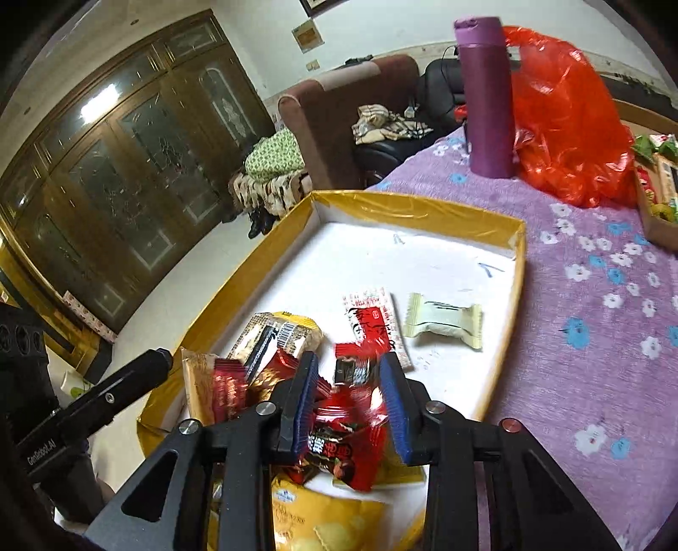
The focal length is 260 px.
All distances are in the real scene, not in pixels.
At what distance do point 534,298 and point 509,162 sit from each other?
19.2 cm

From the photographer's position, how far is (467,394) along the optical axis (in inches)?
5.68

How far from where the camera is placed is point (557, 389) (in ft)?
0.40

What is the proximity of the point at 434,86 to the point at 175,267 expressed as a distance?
2.84 metres

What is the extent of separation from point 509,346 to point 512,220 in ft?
0.32

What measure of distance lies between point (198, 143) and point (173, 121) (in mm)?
430

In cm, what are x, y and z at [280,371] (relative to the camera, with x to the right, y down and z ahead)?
(-4.1, 5.0, 15.4)

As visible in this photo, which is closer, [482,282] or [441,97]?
[482,282]

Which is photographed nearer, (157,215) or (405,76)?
(405,76)

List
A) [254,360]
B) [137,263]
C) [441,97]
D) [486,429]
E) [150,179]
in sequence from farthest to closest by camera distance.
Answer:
[137,263]
[150,179]
[441,97]
[254,360]
[486,429]

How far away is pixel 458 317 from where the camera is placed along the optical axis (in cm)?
16.1

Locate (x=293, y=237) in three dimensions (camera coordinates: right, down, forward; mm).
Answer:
(-57, -59, 278)

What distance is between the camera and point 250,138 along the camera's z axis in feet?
8.35

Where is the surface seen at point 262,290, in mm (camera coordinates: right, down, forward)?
(-86, -2, 260)

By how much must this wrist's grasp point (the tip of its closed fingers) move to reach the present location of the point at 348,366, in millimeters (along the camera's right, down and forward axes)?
(1, 10, 27)

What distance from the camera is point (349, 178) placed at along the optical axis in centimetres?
128.1

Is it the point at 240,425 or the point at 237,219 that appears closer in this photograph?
the point at 240,425

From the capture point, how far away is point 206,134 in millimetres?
2161

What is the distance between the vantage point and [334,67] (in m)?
1.59

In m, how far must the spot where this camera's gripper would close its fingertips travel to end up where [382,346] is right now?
0.05

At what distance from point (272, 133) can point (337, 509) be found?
342.1 centimetres

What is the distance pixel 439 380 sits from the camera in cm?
15.7

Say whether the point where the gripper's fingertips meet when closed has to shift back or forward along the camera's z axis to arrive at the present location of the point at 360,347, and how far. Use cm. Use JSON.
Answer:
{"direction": "forward", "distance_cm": 3.7}

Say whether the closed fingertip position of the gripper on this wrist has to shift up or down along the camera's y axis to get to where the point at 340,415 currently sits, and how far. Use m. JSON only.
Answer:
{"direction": "down", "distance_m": 0.032}

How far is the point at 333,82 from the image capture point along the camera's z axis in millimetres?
940

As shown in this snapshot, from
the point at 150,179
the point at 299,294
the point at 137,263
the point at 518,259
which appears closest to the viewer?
the point at 518,259
